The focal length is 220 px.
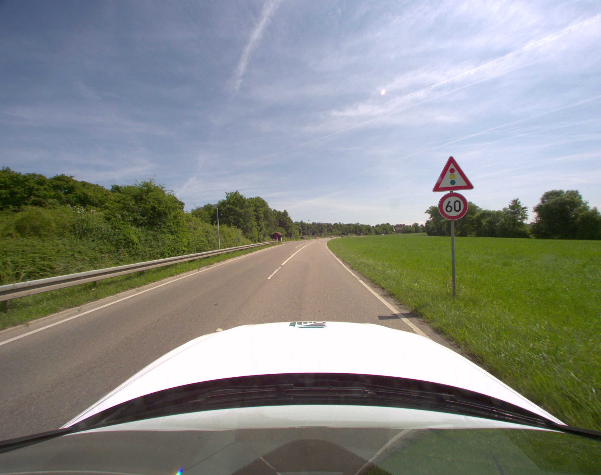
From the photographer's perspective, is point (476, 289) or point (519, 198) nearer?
point (476, 289)

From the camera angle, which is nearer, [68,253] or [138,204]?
[68,253]

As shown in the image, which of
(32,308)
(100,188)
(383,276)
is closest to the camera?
(32,308)

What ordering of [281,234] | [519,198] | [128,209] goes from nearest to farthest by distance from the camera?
[128,209] < [281,234] < [519,198]

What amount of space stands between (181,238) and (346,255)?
13.8 m

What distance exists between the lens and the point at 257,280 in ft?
26.1

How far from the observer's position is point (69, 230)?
36.0ft

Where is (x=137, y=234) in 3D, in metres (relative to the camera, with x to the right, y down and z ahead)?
(-10.57, -0.12, 14.18)

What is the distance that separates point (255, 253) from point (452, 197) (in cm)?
1902

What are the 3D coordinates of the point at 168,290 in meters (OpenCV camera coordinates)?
(-4.18, 1.64, 6.90)

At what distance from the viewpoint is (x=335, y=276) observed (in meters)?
8.65

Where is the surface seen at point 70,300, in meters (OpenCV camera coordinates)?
(-5.63, 1.54, 5.41)

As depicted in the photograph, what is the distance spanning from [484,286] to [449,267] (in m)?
3.14

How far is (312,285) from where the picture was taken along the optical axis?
702 cm

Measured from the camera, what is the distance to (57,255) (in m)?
9.54

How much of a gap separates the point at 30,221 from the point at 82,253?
217cm

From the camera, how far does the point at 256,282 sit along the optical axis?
7.56 metres

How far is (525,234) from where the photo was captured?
75096 mm

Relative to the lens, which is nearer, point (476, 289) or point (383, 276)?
point (476, 289)

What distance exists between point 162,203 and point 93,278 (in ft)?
35.7

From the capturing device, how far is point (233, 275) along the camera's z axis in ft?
30.1

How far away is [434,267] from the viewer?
926 cm

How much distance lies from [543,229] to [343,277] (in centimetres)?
9083
